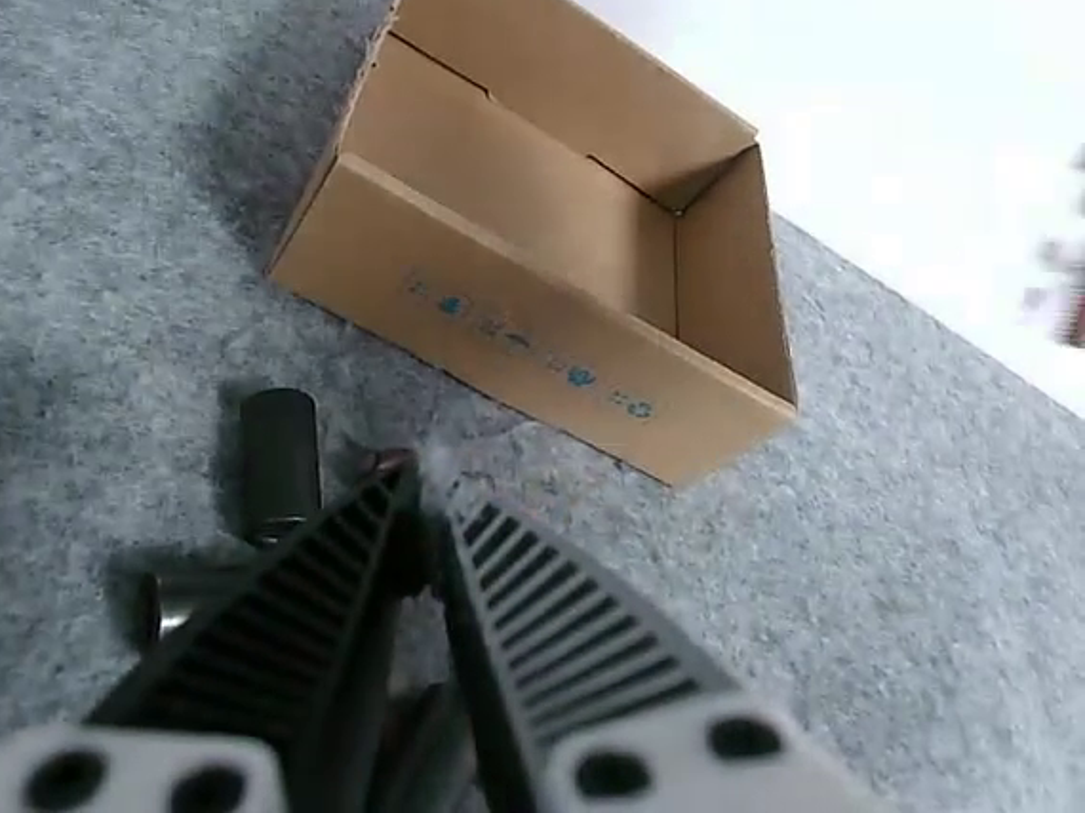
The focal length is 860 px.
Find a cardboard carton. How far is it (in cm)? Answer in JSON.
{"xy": [533, 208], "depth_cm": 32.7}
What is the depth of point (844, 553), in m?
0.316
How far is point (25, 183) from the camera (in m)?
0.213
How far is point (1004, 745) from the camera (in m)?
0.301
